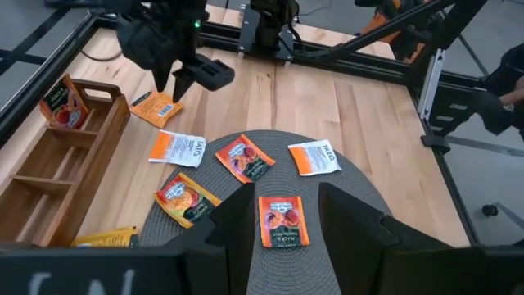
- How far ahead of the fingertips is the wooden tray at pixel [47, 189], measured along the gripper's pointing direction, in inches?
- Approximately 7.6 inches.
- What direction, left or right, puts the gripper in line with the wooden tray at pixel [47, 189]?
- Going by the photo, left.
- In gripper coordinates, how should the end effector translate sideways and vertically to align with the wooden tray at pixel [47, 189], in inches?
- Move the gripper 11.0 inches left and 4.0 inches down.
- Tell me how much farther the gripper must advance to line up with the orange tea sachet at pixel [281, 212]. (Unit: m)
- About 0.236 metres.
